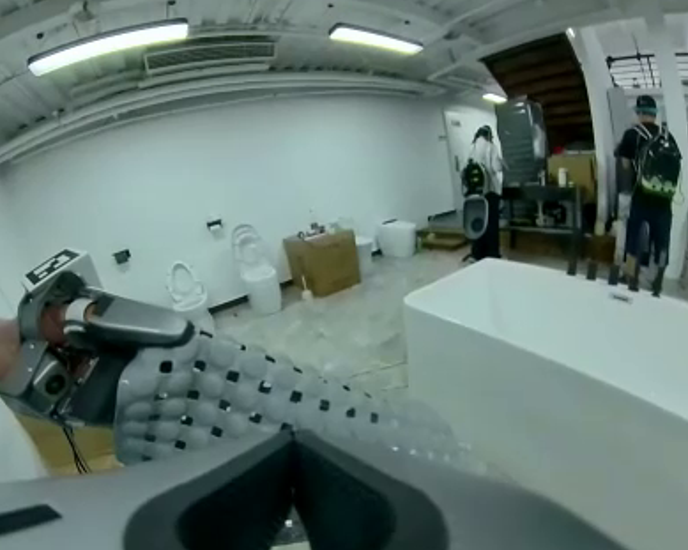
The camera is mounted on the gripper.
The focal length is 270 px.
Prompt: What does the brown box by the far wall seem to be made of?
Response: Cardboard

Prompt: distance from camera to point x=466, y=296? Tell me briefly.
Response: Roughly 1.3 m from the viewpoint.

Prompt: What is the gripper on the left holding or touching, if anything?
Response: A bumpy, translucent grey mat

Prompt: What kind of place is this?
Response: It is a large white-walled room set up with bathroom fixtures, including toilets and a bathtub.

